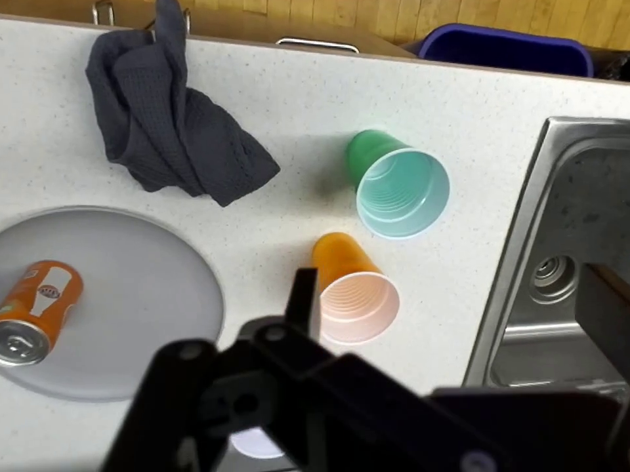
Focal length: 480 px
Prompt: What depth does the camera see the orange cup at x=359, y=305 at? I need it in millimeters.
Response: 536 mm

Prompt: How far away from the viewer does pixel x=480, y=362 sit? I need it in millimeters.
Response: 725 mm

Prompt: Which is at less depth: pixel x=81, y=147 or pixel x=627, y=166?
Response: pixel x=81, y=147

Prompt: What's nearer the camera in this picture, pixel x=126, y=293 or pixel x=268, y=354?
Response: pixel x=268, y=354

Prompt: Is it the case that pixel x=477, y=375 lies farther from the camera than pixel x=328, y=162?
Response: yes

Prompt: Judging from the image, how far is the orange cup at x=359, y=305 from pixel x=126, y=293? I need it in millimeters.
Response: 264 mm

